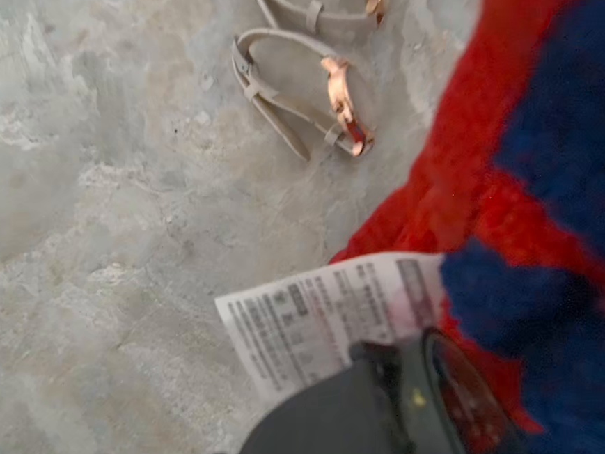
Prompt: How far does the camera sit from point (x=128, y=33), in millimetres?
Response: ~209mm

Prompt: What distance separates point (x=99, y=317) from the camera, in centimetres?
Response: ~18.2cm

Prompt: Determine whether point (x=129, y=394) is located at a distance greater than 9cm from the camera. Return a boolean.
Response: true

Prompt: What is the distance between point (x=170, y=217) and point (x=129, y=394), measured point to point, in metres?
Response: ~0.067m

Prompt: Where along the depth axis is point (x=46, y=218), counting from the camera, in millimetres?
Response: ~190mm

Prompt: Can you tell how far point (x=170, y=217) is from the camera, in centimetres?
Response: ~19.1cm

